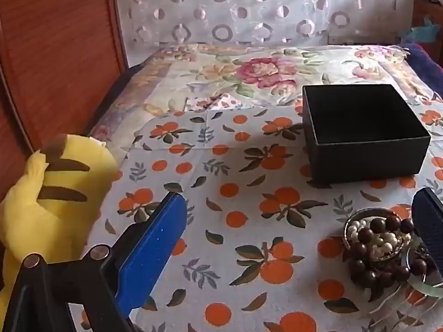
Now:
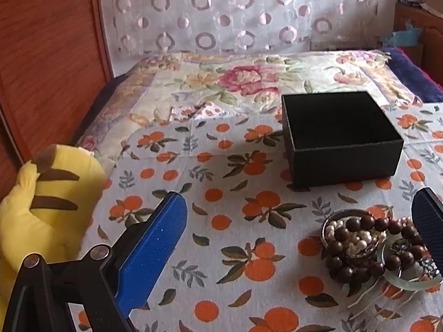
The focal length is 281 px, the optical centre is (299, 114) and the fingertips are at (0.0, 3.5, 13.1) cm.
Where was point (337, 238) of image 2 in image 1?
[360, 239]
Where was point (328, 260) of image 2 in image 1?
[350, 263]
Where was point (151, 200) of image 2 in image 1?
[162, 193]
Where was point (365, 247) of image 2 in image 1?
[390, 250]
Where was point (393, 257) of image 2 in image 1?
[418, 261]
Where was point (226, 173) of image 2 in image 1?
[242, 167]
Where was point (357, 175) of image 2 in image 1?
[381, 172]
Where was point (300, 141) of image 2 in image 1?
[322, 134]
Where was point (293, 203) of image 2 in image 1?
[313, 200]
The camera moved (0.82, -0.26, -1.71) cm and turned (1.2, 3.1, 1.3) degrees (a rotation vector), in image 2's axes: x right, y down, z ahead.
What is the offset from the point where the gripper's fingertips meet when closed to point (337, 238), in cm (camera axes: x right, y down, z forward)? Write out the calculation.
Match in image 1: (360, 239)
Lens distortion: too large to triangulate
Estimated depth ≈ 22.7 cm
Right of the camera ≈ 3.3 cm
Down from the camera ≈ 10.8 cm
Offset = (right, down, depth) - fingertips = (3.3, 10.8, 22.7) - (0.0, 3.5, 13.1) = (3.3, 7.3, 9.6) cm
Would the fingertips close on that exact spot? no
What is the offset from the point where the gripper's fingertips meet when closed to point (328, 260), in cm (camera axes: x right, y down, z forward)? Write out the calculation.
Match in image 1: (350, 263)
Lens distortion: too large to triangulate
Estimated depth ≈ 21.8 cm
Right of the camera ≈ 2.5 cm
Down from the camera ≈ 12.6 cm
Offset = (right, down, depth) - fingertips = (2.5, 12.6, 21.8) - (0.0, 3.5, 13.1) = (2.5, 9.1, 8.7) cm
Would the fingertips close on that exact spot? no
